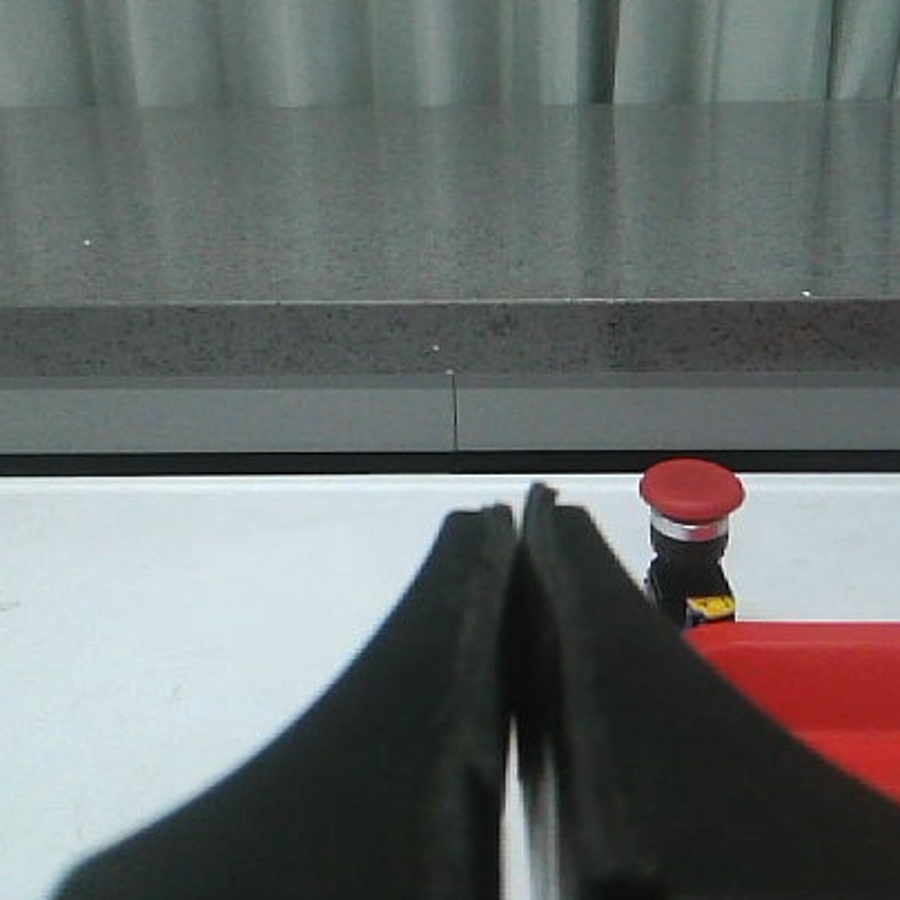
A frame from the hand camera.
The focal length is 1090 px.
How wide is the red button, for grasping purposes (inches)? 1.5 inches
